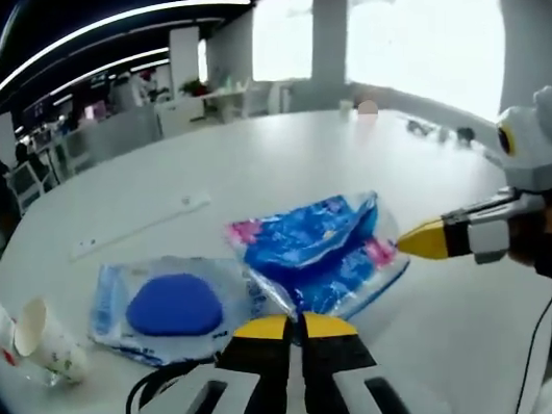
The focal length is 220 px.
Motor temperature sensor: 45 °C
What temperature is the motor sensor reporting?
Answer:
45 °C
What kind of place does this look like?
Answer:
It looks like a bright, open office or lab space with large windows.
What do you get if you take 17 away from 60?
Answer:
Taking 17 away from 60 leaves 43.
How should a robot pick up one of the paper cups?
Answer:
It should grip the cup gently so that the thin sides don't get crushed.
Which of the two, the crinkled blue plastic packet at pixel [325, 251] or pixel [399, 337], is further from the camera? Answer in a sentence.
Answer:
Of the crinkled blue plastic packet at pixel [325, 251] and pixel [399, 337], the one sitting further away is pixel [399, 337].
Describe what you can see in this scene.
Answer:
Two robot grippers with yellow tips are at a crinkled blue plastic packet with pink patches. To the left are a clear packet with a blue shape on it and some paper cups. Behind them is a room with bright windows and long ceiling lights.
